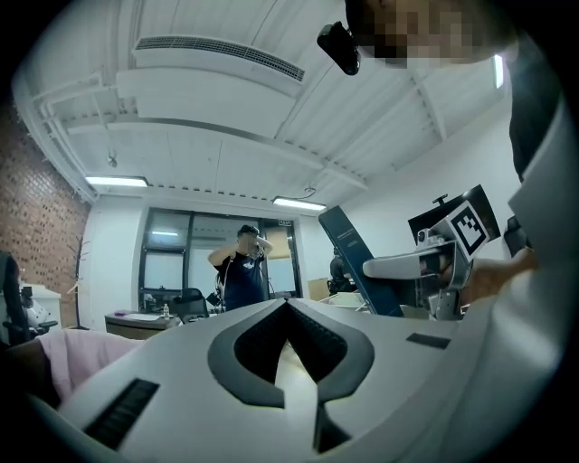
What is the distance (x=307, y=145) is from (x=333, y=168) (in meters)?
0.689

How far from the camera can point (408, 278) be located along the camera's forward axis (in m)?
0.125

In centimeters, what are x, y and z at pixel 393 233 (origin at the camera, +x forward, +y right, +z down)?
(253.6, 227.3, 6.4)

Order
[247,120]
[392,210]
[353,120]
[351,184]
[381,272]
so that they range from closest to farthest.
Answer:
[381,272], [247,120], [353,120], [392,210], [351,184]

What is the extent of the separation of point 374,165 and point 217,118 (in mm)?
2987

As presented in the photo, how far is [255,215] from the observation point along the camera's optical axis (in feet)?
11.487

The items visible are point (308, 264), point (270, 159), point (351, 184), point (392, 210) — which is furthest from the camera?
point (308, 264)

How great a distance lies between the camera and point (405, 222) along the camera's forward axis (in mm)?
2320

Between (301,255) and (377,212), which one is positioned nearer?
(377,212)

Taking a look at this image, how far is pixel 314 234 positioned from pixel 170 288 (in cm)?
397.6

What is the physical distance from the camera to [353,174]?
2780 millimetres

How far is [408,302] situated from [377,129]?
261.2 centimetres

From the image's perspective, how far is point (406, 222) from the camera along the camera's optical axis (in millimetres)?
2302

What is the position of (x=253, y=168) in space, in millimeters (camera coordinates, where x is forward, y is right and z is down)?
(2292, -635, -1122)

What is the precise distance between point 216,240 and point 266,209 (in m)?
1.411

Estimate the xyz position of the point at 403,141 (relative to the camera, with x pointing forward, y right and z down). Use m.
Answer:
(1.804, 2.096, -1.648)

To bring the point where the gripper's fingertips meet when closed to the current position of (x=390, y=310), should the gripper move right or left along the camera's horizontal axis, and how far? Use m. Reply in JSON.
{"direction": "right", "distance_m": 0.127}

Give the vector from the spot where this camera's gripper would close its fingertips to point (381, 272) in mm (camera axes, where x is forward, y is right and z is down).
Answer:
(34, 104, -2)

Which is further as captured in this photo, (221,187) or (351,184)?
(351,184)

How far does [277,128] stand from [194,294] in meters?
2.388

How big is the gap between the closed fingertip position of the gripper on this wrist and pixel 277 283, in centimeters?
354.5

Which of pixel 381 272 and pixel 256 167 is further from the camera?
pixel 256 167

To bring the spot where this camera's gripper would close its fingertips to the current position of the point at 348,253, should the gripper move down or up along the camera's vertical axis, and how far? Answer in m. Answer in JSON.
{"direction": "up", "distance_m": 0.021}

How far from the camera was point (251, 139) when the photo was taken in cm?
157.3

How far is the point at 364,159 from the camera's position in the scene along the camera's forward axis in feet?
7.751

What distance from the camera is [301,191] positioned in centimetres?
323.3

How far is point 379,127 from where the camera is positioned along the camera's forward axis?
1606 millimetres
